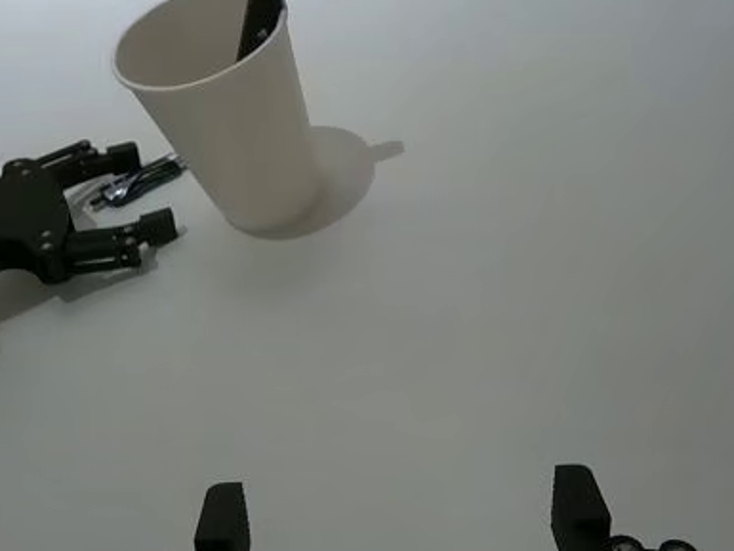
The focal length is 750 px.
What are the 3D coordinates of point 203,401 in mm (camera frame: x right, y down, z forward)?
(-80, 62, 371)

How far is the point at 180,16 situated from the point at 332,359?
7.73 inches

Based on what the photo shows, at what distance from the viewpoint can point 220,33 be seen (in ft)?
1.318

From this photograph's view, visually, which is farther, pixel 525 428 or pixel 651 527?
pixel 525 428

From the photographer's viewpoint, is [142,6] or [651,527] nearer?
[651,527]

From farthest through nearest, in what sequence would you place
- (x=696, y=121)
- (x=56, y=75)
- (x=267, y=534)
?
(x=56, y=75) > (x=696, y=121) > (x=267, y=534)

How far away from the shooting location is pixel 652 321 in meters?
0.345

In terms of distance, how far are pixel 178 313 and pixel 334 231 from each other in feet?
0.318

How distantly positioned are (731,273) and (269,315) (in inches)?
9.03

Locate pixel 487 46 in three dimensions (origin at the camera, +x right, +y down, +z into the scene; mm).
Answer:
(81, -154, 503)

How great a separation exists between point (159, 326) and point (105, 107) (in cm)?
22.8

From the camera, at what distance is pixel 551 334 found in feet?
1.157

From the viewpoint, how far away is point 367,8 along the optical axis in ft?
1.838

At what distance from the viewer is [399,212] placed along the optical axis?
1.393 ft

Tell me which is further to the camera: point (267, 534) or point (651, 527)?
point (267, 534)

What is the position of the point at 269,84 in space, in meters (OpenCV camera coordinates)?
(-0.046, -0.090, 0.357)

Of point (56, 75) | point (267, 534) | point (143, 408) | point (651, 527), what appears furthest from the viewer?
point (56, 75)

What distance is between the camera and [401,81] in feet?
1.646

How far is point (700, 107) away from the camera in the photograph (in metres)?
0.428

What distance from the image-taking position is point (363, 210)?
1.416 feet

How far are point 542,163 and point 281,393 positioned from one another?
0.196m

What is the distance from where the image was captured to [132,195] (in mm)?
477

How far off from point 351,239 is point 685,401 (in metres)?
0.192
